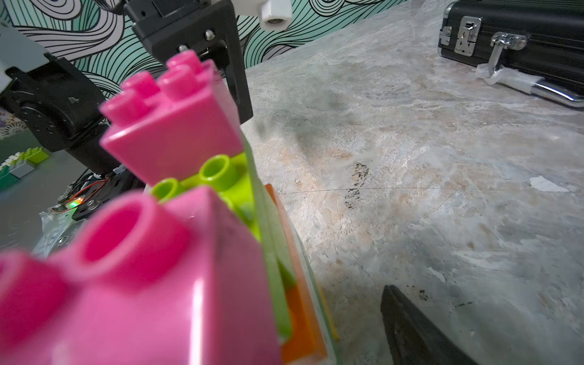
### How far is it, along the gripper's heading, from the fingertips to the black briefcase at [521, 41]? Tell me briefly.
0.198 meters ahead.

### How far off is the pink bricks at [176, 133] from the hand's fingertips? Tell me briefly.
About 0.081 meters from the pink bricks at [176, 133].

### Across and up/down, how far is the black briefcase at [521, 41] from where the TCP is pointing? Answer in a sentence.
You'd go 0.239 meters to the right and 0.114 meters up.

